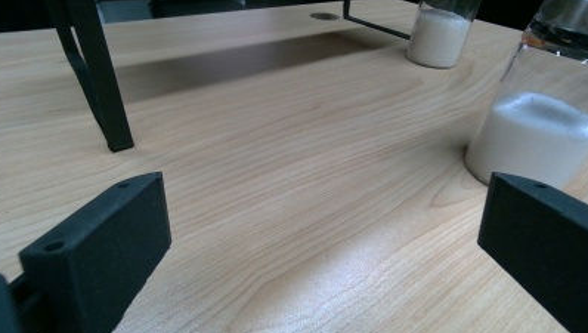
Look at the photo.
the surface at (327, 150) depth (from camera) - 10.9in
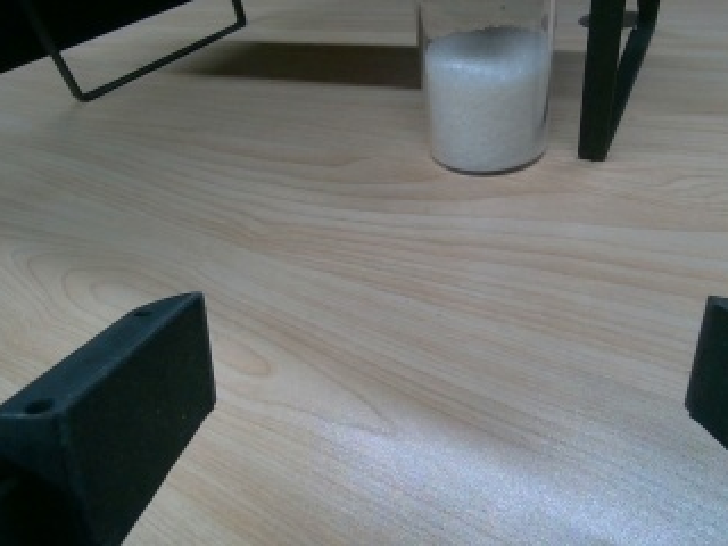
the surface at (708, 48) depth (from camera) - 15.7in
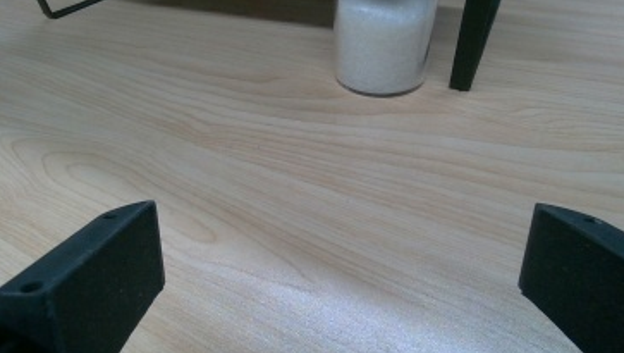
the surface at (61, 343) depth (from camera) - 2.2in
